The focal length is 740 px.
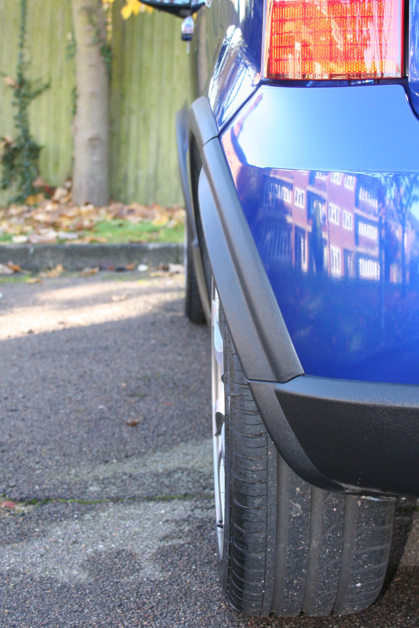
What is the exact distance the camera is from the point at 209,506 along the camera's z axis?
2095mm

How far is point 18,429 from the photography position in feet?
8.44

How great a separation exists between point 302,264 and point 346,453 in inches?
11.8

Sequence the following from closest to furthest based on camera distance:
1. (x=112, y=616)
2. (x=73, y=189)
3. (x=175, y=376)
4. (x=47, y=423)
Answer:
(x=112, y=616), (x=47, y=423), (x=175, y=376), (x=73, y=189)

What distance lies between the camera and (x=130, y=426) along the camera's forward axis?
262cm

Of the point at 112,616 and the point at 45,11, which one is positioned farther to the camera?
the point at 45,11

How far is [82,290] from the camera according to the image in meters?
4.78

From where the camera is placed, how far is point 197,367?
3254 millimetres

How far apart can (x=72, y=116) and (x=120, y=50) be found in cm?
86

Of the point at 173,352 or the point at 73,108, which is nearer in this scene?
the point at 173,352

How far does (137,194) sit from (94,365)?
4731 millimetres

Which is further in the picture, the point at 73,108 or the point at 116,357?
the point at 73,108

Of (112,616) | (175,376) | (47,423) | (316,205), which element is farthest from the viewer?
(175,376)

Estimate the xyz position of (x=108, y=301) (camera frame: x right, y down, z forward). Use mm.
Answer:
(-606, -78, 4457)

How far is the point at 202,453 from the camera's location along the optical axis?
2427mm

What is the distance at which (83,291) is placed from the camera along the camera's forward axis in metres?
4.74

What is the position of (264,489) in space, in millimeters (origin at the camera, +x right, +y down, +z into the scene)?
(99, 316, 1371)

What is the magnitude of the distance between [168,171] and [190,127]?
6.01 m

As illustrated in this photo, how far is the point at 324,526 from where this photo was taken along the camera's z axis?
1.42 meters

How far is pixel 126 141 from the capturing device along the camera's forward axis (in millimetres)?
7658

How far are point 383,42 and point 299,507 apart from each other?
0.83 meters

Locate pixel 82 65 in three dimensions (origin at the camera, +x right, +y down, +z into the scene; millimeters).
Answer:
(-1243, -2435, 7065)

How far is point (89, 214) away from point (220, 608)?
5.64 m
